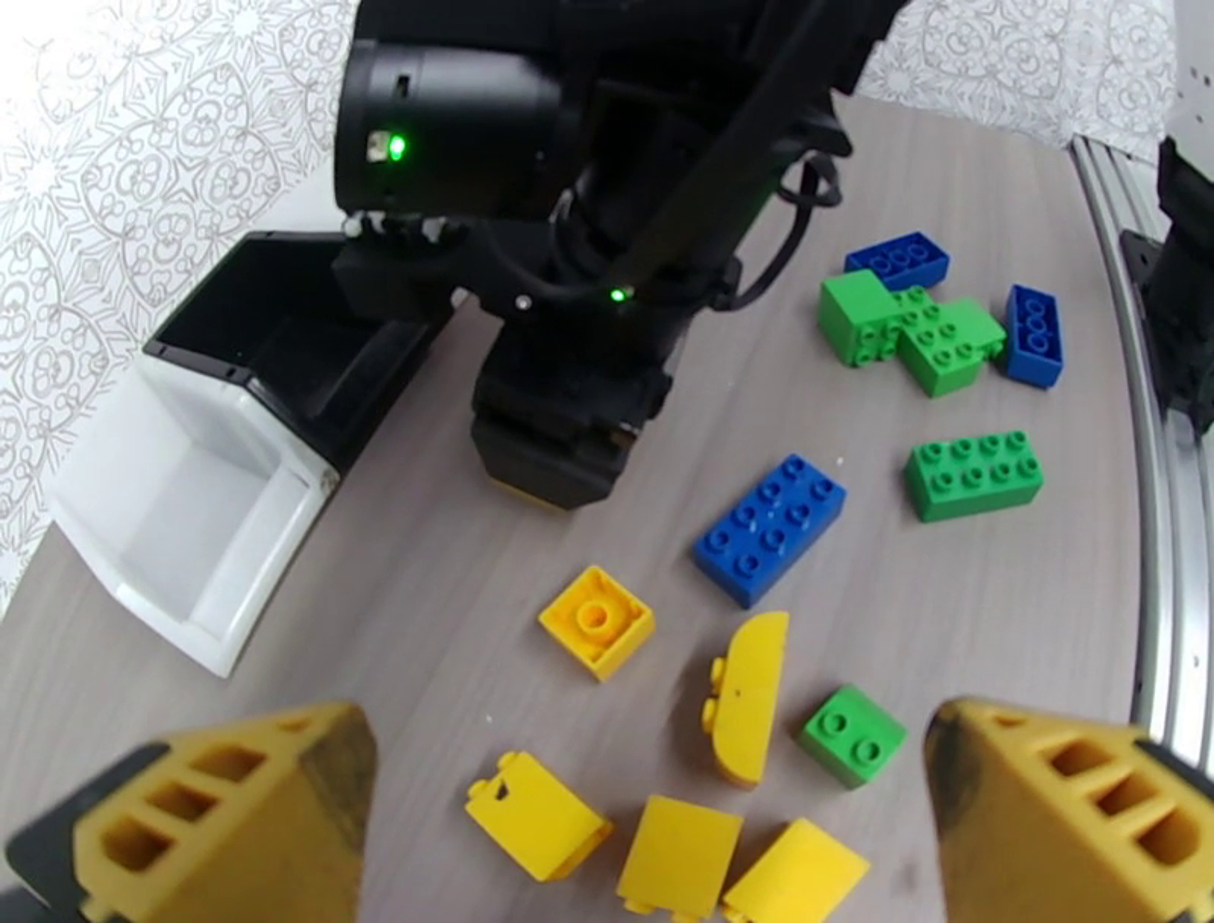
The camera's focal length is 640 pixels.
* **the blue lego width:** 0.035 m
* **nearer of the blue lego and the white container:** the blue lego
